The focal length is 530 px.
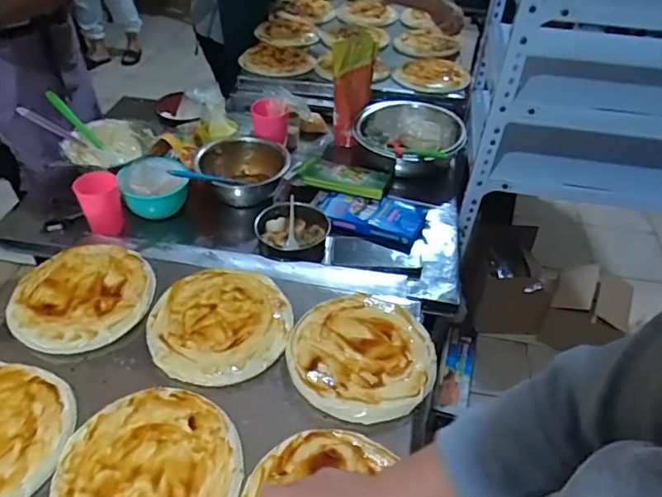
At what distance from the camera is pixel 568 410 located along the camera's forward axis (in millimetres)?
414

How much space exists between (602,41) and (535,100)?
25.8 cm

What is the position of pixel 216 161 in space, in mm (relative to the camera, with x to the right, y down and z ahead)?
(-249, -190, 1164)

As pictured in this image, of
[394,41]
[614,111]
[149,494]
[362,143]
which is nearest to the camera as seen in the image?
[149,494]

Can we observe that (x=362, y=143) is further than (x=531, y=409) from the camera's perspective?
Yes

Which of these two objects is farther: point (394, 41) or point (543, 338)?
point (543, 338)

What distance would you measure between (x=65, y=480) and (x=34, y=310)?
0.265m

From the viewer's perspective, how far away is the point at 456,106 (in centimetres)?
135.8

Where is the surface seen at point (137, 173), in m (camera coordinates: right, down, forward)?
(-0.381, -0.147, 1.052)

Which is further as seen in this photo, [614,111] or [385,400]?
[614,111]

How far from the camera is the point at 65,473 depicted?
23.74 inches

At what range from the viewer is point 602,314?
63.82 inches

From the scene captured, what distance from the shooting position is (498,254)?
178.4 cm

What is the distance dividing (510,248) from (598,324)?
1.153 feet

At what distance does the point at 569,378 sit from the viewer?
0.425m

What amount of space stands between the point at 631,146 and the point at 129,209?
108.3 centimetres

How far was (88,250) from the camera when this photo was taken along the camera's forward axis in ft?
2.781

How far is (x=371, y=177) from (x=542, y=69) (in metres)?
0.394

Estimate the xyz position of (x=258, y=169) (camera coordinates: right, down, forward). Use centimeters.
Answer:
(-16.3, -17.8, 120.5)

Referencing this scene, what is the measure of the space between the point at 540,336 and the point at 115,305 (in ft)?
4.704

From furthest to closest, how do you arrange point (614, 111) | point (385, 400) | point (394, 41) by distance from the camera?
point (394, 41)
point (614, 111)
point (385, 400)

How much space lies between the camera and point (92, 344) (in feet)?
2.448

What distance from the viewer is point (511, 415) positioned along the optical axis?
1.467 ft
